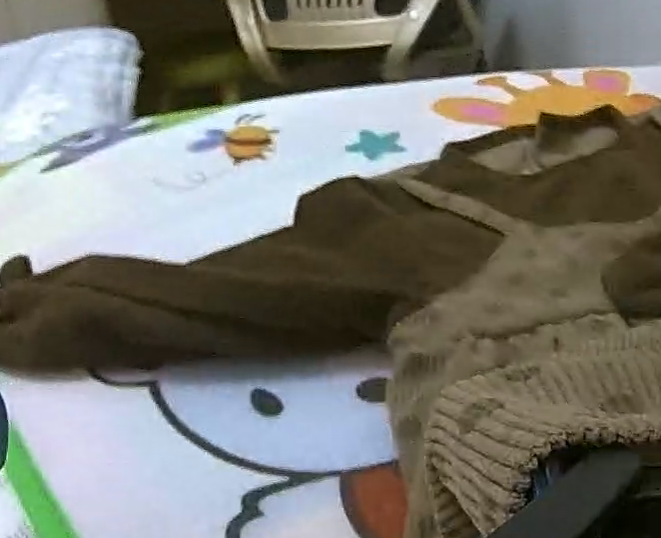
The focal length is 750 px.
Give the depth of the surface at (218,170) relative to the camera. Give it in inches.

21.3

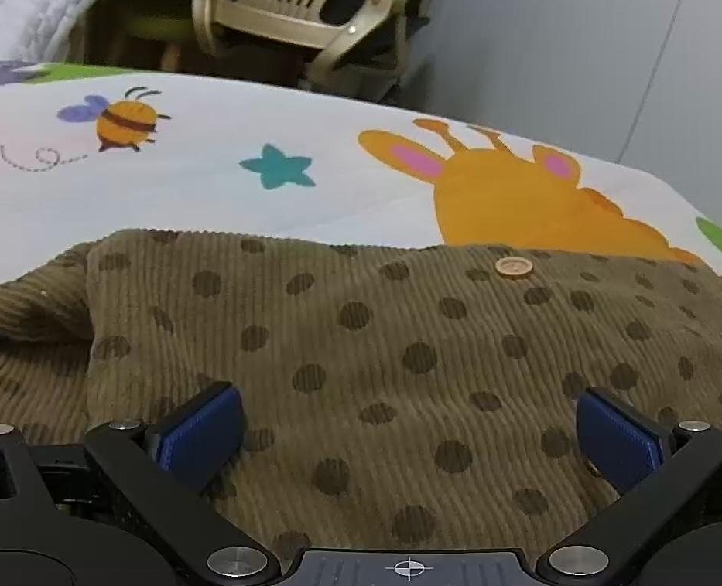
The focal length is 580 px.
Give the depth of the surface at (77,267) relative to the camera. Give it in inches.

6.5

